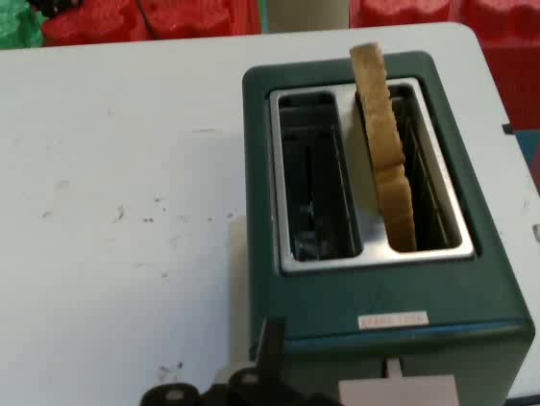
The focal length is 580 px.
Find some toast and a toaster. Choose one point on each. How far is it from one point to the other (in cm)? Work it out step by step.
Toast: pixel (384, 164), depth ≈ 27.4 cm
Toaster: pixel (500, 297), depth ≈ 25.6 cm
Difference in the image plane ≈ 7.7 cm
Depth difference = 27.4 - 25.6 = 1.8 cm
Total distance = √(difference in the image plane² + depth difference²) = √(7.7² + 1.8²) = 7.9 cm
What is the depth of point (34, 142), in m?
0.578
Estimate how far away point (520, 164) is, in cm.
52.7
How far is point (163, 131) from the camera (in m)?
0.580
